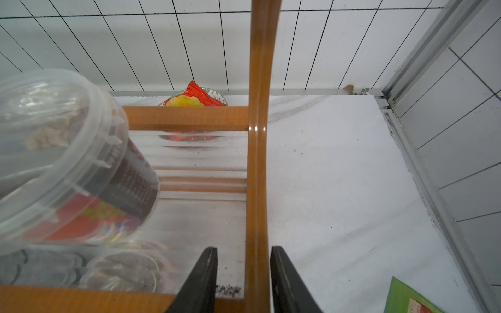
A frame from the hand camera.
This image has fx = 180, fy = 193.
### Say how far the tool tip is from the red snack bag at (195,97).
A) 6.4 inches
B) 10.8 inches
B

